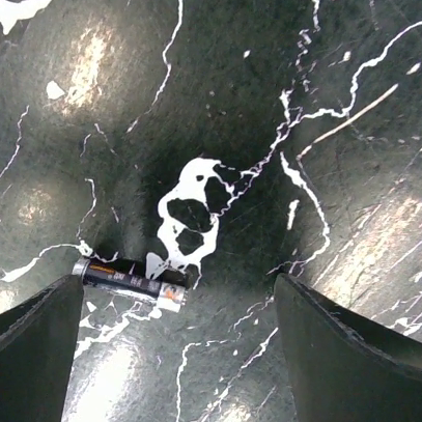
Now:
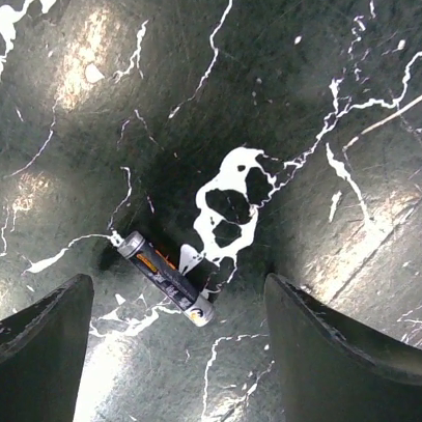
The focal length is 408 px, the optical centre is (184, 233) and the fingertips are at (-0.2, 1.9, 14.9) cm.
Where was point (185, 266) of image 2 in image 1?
[151, 274]
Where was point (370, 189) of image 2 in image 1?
[326, 196]
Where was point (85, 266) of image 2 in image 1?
[56, 275]
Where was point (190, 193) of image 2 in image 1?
[152, 203]
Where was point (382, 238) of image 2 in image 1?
[340, 244]
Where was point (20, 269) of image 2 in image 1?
out of view
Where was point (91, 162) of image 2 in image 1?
[57, 174]
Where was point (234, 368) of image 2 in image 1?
[206, 373]
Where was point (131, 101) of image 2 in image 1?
[91, 115]
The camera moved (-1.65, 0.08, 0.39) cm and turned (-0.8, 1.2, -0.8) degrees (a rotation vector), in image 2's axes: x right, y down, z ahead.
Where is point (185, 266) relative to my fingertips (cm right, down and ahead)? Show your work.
In image 1: (151, 274)
Lens distortion: small
Corrected for the turn = (151, 274) rotated by (0.8, -1.2, 0.8) degrees = (142, 268)
Shift in x = 142 - 185 = -43 px
Pixels from centre = 142 - 184 = -42 px
Depth = (focal length * move right - pixels from centre * move ahead) / shift = (408 * (-1.65) - (-42) * 0.39) / (-43) = (-673.2 - (-16.38)) / (-43) = -656.82 / (-43) = 15.3 cm
Right of the camera = (x - centre x) * depth / focal length = (185 - 184) * 15.3 / 408 = 0.0 cm
Down from the camera = (y - centre y) * depth / focal length = (266 - 233) * 15.3 / 408 = 1.2 cm
From the fingertips = (right, down, depth) - fingertips = (0.0, 1.2, 15.3) - (-0.2, 1.9, 14.9) = (0.2, -0.7, 0.4) cm
Between the fingers? maybe
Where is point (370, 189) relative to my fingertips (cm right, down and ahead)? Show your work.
In image 1: (326, 196)
Lens distortion: small
Corrected for the turn = (326, 196) rotated by (0.8, -1.2, 0.8) degrees = (317, 192)
Shift in x = 317 - 370 = -53 px
Pixels from centre = 317 - 184 = 133 px
Depth = (focal length * move right - pixels from centre * move ahead) / shift = (408 * (-1.65) - 133 * 0.39) / (-53) = (-673.2 - 51.87) / (-53) = -725.07 / (-53) = 13.7 cm
Right of the camera = (x - centre x) * depth / focal length = (370 - 184) * 13.7 / 408 = 6.2 cm
Down from the camera = (y - centre y) * depth / focal length = (189 - 233) * 13.7 / 408 = -1.5 cm
From the fingertips = (right, down, depth) - fingertips = (6.2, -1.5, 13.7) - (-0.2, 1.9, 14.9) = (6.4, -3.4, -1.2) cm
Between the fingers? no
